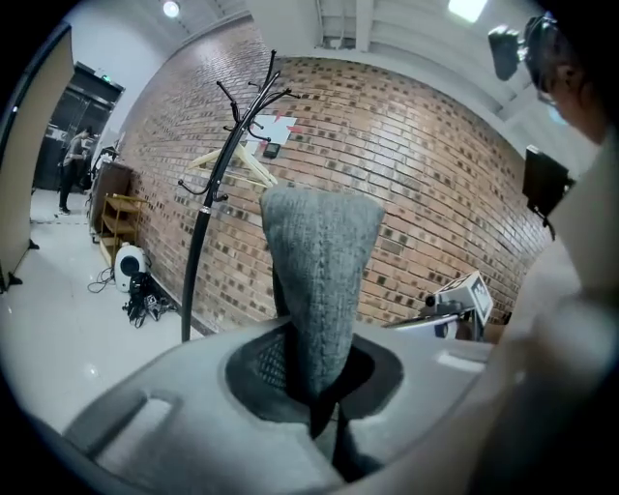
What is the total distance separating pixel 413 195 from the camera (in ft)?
2.193

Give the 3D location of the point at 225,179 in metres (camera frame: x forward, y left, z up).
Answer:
(0.823, 0.549, 0.438)

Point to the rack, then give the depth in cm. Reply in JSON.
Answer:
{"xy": [215, 193], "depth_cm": 50.4}

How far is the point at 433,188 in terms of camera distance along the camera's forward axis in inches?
25.43

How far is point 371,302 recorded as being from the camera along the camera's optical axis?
2.378 ft

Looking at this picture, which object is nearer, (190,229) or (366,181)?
(366,181)

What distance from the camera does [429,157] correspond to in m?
0.636

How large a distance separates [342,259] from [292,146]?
910 mm

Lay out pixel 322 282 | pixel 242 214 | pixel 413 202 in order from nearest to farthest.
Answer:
1. pixel 322 282
2. pixel 413 202
3. pixel 242 214

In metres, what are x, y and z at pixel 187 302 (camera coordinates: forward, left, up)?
(0.550, 0.588, -0.266)

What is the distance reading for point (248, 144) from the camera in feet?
2.580

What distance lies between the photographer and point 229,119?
815mm

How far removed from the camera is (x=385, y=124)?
2.180 feet

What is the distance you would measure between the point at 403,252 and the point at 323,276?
2.597ft

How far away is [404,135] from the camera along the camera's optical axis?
0.651m

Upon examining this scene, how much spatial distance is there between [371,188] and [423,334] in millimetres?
731

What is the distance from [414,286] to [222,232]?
117.2 centimetres

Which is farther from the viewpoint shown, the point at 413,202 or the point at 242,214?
the point at 242,214
